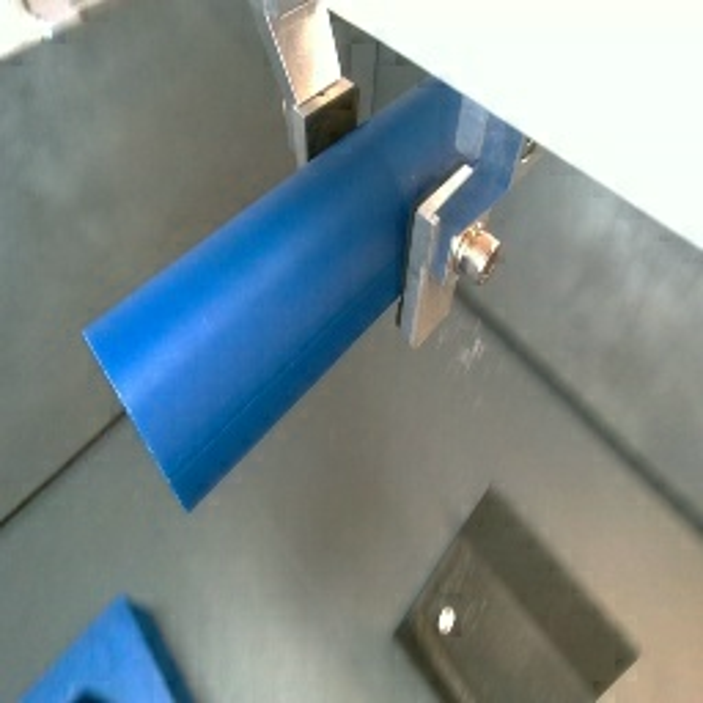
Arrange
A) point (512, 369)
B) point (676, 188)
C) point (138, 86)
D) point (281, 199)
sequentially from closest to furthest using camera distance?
point (676, 188), point (281, 199), point (138, 86), point (512, 369)

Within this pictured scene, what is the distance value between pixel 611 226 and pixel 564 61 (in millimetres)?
364

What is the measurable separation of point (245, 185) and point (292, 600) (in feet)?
0.90

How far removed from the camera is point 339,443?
369 mm

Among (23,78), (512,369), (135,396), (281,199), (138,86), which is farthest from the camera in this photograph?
(512,369)

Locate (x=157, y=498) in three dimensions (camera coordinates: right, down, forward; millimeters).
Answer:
(-149, 87, 345)

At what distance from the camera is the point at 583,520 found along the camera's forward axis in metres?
0.35

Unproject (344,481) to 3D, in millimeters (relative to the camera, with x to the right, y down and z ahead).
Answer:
(1, 79, 356)

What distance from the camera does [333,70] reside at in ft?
0.47

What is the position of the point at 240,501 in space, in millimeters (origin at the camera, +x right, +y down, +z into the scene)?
(-83, 89, 346)

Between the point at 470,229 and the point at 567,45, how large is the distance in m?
0.06

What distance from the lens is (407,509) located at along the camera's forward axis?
0.35m

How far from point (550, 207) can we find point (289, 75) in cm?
32.9

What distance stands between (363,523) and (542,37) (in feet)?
1.02

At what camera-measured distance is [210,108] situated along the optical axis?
377 mm

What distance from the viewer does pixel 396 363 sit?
40.2cm

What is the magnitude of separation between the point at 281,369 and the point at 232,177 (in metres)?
0.32

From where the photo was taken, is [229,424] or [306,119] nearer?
[229,424]

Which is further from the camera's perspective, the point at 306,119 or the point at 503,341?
the point at 503,341

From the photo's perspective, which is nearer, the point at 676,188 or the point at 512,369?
the point at 676,188

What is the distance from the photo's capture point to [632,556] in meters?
0.34

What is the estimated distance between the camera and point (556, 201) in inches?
15.15

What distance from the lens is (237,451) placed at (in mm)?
108
